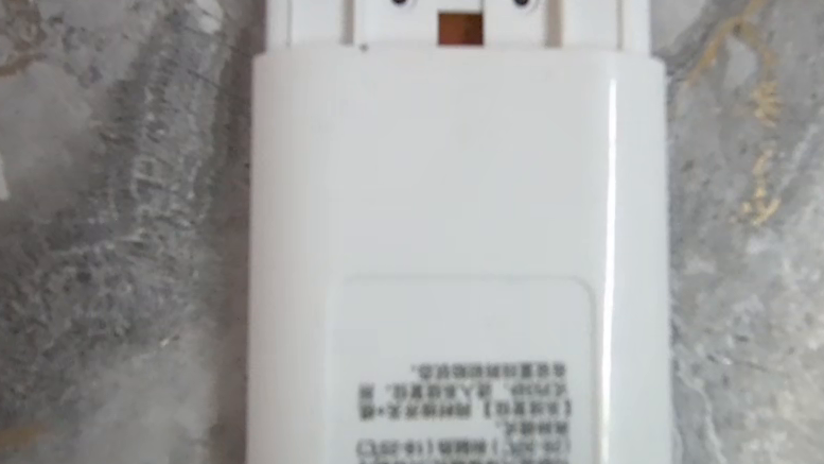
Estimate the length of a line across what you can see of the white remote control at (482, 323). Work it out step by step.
Actual size ≈ 5.2 cm
Edge pixels: (248, 323), (669, 323)
Apparent size = 669 - 248 = 421 px
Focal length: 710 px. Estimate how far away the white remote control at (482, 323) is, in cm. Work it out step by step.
Distance from the camera = focal length · actual size / apparent size = 710 · 5.2 / 421 = 8.8 cm
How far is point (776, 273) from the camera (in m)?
0.106
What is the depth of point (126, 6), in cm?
10.5
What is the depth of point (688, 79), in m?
0.107
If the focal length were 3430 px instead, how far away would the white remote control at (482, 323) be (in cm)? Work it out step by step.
Distance from the camera = focal length · actual size / apparent size = 3430 · 5.2 / 421 = 42.4 cm
